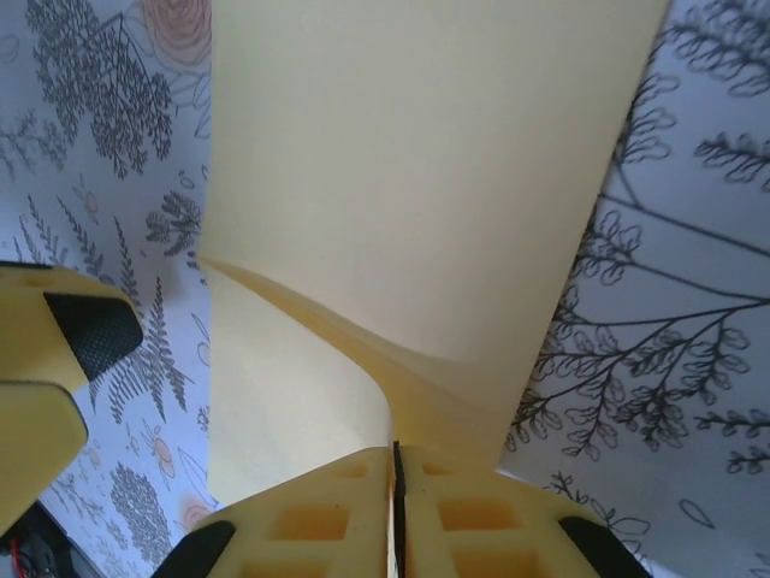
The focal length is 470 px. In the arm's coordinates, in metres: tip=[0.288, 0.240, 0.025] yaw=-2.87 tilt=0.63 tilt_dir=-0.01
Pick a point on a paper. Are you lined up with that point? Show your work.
Paper: pixel (404, 143)
Going straight down, the gripper lands at: (428, 436)
Gap right in the image: about -0.005 m
Gap up in the image: about 0.062 m
Image right, in the arm's axes = (cos(yaw), sin(yaw)) = (cos(-2.87), sin(-2.87)) = (-0.963, -0.268)
Image up, in the arm's axes = (-sin(yaw), cos(yaw)) = (0.268, -0.963)
Move = gap right * image right + gap up * image up = -0.005 * (-0.963, -0.268) + 0.062 * (0.268, -0.963) = (0.021, -0.058) m
Goal = tip + move = (0.288, 0.240) + (0.021, -0.058) = (0.309, 0.182) m
Length of the move = sqrt(0.021^2 + (-0.058)^2) = 0.062 m
Lined up (within 0.02 m)? 0.062 >= 0.02, so no
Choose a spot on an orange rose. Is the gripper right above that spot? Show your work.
Orange rose: pixel (177, 24)
Going straight down, the gripper lands at: (428, 436)
Gap right in the image: about -0.073 m
Gap up in the image: about 0.093 m
Image right, in the arm's axes = (cos(yaw), sin(yaw)) = (cos(-2.87), sin(-2.87)) = (-0.963, -0.268)
Image up, in the arm's axes = (-sin(yaw), cos(yaw)) = (0.268, -0.963)
Move = gap right * image right + gap up * image up = -0.073 * (-0.963, -0.268) + 0.093 * (0.268, -0.963) = (0.095, -0.070) m
Goal = tip + move = (0.288, 0.240) + (0.095, -0.070) = (0.383, 0.170) m
Length of the move = sqrt(0.095^2 + (-0.070)^2) = 0.118 m
Lined up (within 0.02 m)? 0.118 >= 0.02, so no
